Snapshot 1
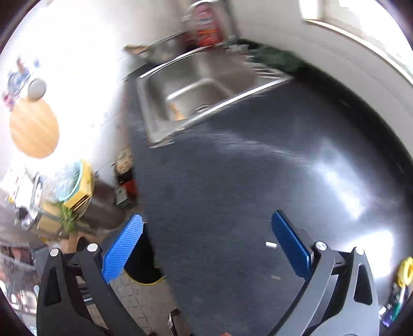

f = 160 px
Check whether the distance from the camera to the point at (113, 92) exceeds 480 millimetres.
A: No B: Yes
B
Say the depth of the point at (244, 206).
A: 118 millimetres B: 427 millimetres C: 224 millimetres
C
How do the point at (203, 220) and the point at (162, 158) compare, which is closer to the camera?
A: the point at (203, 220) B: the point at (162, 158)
A
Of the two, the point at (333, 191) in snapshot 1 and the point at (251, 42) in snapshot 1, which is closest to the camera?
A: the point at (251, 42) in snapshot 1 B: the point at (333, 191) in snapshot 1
B
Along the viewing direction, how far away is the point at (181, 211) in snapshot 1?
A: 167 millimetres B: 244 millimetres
B
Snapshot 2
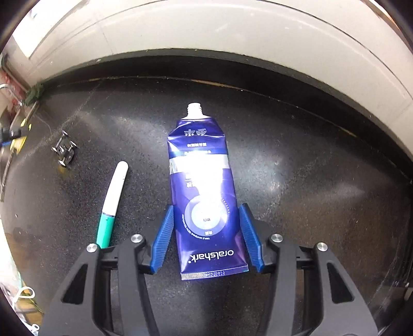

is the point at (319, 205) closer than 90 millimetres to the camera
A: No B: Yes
A
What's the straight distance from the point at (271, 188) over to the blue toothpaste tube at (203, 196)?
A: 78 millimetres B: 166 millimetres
A
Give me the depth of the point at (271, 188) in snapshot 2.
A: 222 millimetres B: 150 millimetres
B
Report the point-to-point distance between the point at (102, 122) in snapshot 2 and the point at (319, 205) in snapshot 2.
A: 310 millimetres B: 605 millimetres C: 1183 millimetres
A
